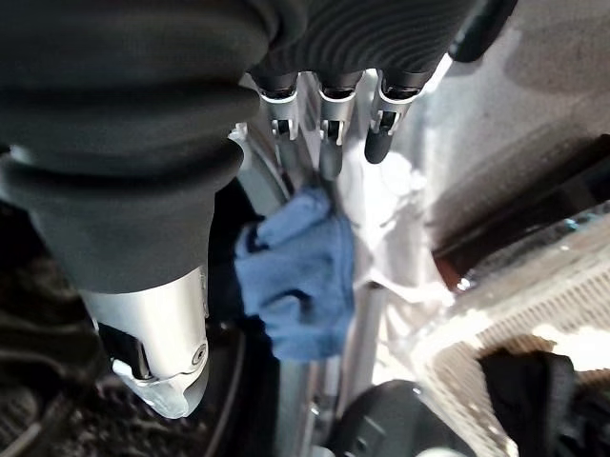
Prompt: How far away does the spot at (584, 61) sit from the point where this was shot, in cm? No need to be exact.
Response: Roughly 42 cm.

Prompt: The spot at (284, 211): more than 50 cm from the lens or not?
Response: no

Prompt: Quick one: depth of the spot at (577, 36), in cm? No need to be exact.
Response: I'd say 41 cm.

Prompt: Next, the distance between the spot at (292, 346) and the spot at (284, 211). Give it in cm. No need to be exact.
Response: roughly 13 cm

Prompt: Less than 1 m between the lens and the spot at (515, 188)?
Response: yes

